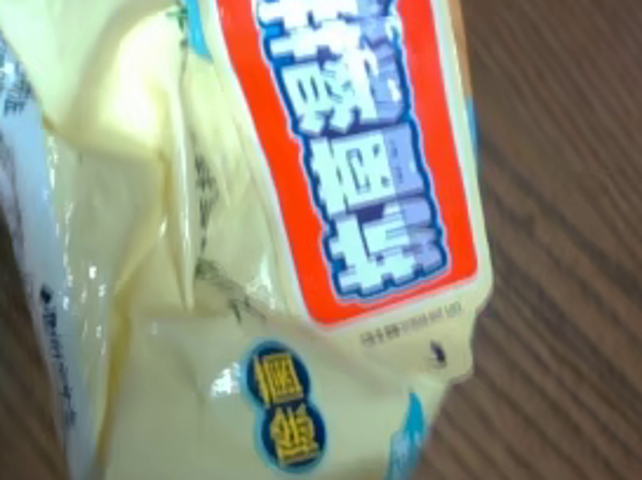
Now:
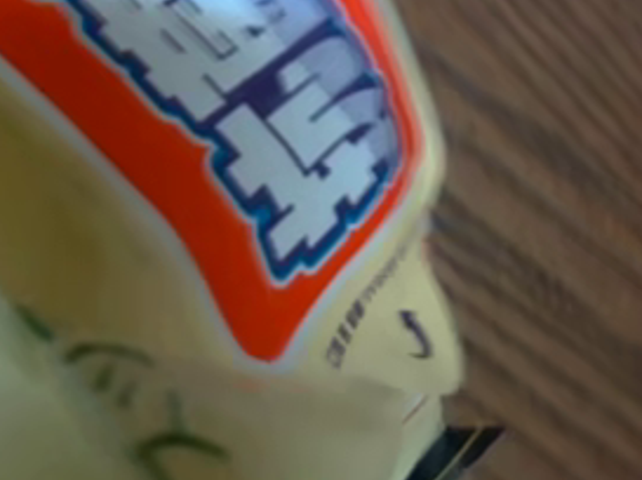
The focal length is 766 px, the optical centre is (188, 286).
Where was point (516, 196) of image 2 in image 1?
[599, 310]
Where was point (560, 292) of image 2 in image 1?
[622, 380]
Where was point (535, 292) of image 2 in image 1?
[604, 377]
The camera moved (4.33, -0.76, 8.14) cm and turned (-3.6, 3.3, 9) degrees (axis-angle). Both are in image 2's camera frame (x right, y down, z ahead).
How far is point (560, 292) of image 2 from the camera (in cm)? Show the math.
Same point in image 1: (622, 380)
Lens distortion: small
Without the rotation = (622, 380) rotated by (3.6, -3.3, -9) degrees = (570, 266)
Shift in y = 266 - 292 = -26 px
Pixels from centre = 266 - 286 = -20 px
Depth = (focal length * move down - pixels from centre * move ahead) / shift = (766 * (-0.76) - (-20) * 8.14) / (-26) = (-582.16 - (-162.8)) / (-26) = -419.36 / (-26) = 16.1 cm
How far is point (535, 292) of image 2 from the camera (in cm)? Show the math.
Same point in image 1: (604, 377)
Lens distortion: small
Without the rotation = (604, 377) rotated by (3.6, -3.3, -9) degrees = (553, 266)
Shift in y = 266 - 292 = -26 px
Pixels from centre = 266 - 286 = -20 px
Depth = (focal length * move down - pixels from centre * move ahead) / shift = (766 * (-0.76) - (-20) * 8.14) / (-26) = (-582.16 - (-162.8)) / (-26) = -419.36 / (-26) = 16.1 cm
